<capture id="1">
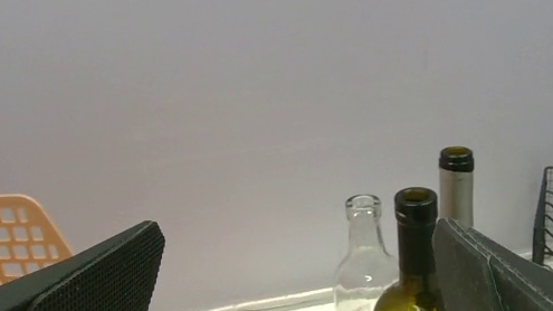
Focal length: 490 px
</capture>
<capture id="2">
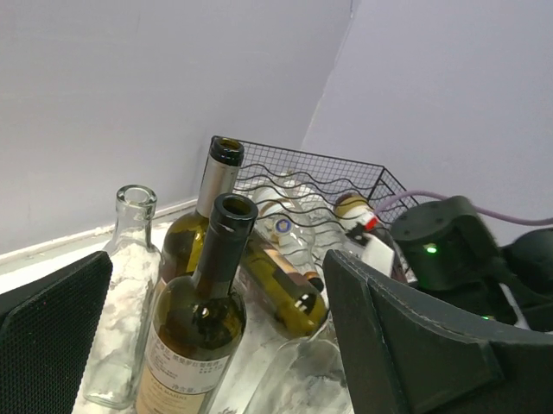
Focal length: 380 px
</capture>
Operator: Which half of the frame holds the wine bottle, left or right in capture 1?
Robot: Right
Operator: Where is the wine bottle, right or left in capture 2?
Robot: Left
